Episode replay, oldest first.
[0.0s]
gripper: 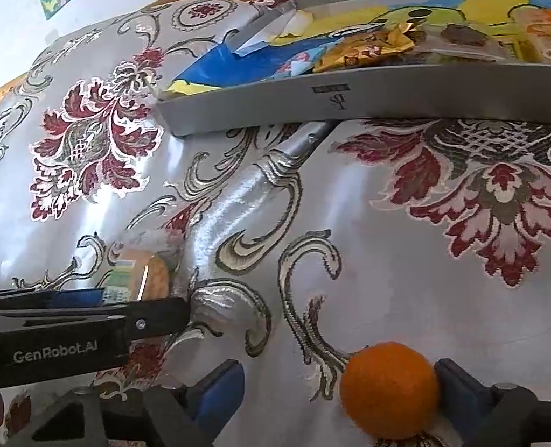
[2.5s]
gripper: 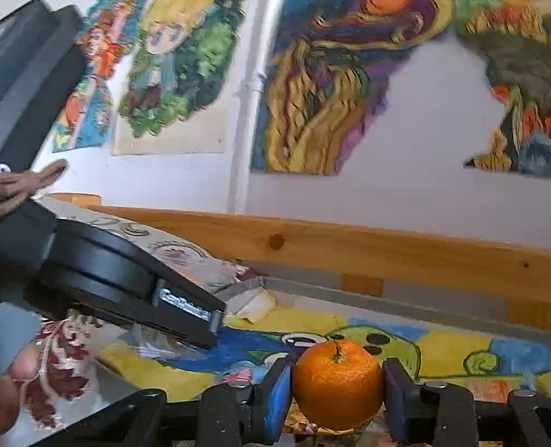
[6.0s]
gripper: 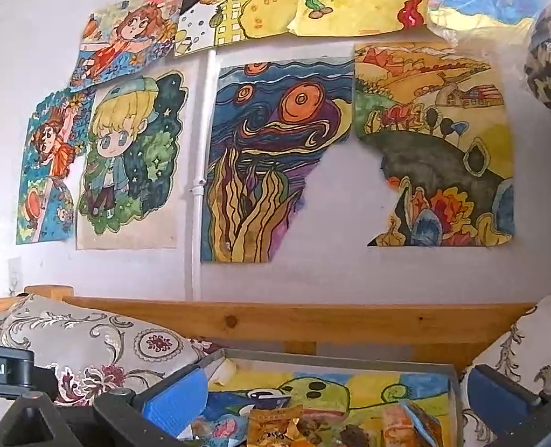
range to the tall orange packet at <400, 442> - 32 cm
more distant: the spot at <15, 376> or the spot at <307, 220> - The spot at <307, 220>
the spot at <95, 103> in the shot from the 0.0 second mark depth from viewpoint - 38 cm
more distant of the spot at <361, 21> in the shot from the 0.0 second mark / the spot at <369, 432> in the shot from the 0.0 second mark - The spot at <361, 21> in the shot from the 0.0 second mark
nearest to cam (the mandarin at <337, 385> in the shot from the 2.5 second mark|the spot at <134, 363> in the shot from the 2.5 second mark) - The mandarin at <337, 385> in the shot from the 2.5 second mark
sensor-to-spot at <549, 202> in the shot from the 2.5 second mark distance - 40 cm
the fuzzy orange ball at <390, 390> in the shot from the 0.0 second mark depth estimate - 11 cm
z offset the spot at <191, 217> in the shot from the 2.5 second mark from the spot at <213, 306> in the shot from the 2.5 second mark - 38 cm
